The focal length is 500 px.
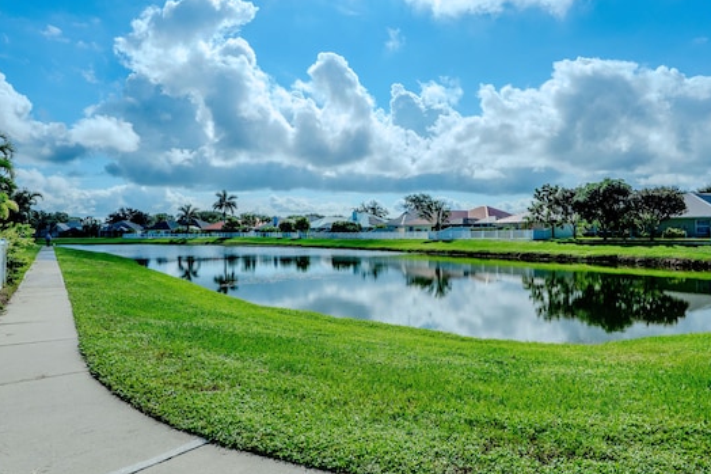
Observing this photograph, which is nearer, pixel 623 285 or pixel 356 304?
pixel 356 304

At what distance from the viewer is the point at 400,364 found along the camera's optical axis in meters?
6.54

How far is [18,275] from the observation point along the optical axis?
18.9 meters

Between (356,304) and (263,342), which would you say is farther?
(356,304)

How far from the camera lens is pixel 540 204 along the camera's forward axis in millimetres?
59718

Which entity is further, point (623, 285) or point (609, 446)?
point (623, 285)

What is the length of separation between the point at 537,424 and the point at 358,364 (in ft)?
8.75

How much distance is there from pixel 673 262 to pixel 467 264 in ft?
42.7

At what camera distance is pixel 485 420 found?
4.40 metres

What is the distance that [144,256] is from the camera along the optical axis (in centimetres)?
4589

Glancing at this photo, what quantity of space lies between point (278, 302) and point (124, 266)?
474 inches

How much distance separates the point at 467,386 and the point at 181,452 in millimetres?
2959

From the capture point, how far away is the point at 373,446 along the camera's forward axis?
3.91 meters

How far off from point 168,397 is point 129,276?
637 inches

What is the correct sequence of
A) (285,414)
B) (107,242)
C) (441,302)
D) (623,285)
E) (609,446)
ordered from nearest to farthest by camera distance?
(609,446) → (285,414) → (441,302) → (623,285) → (107,242)

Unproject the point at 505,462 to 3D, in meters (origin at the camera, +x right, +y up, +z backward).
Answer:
(1.09, -1.63, -3.64)

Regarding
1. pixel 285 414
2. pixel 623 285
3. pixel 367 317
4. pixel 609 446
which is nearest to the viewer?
pixel 609 446

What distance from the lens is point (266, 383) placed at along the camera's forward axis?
5.53 metres

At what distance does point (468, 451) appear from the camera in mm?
3817

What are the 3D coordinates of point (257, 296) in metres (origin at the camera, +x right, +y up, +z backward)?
(-3.68, -2.24, -19.18)

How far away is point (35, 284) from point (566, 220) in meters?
56.0

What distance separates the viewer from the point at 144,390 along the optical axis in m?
5.36

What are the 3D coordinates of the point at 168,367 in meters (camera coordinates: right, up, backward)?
(-2.24, -1.57, -6.21)
